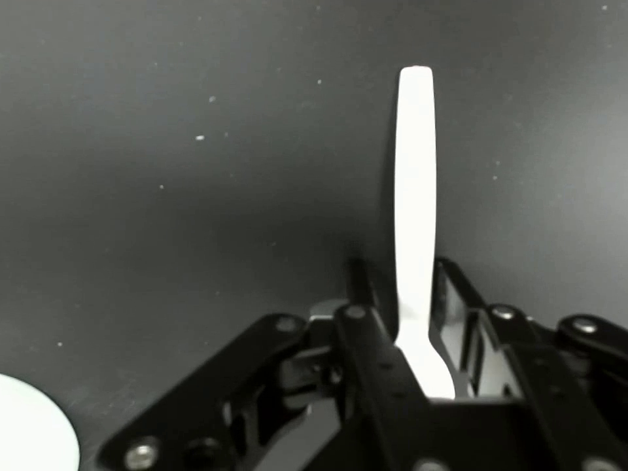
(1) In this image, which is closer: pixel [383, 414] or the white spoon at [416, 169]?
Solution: pixel [383, 414]
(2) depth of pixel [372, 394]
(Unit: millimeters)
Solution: 89mm
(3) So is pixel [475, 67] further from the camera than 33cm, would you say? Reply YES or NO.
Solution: NO
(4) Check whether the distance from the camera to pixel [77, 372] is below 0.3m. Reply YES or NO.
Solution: YES
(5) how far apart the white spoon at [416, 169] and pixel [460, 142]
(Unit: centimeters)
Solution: 1.7cm
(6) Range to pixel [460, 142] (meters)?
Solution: 0.158m
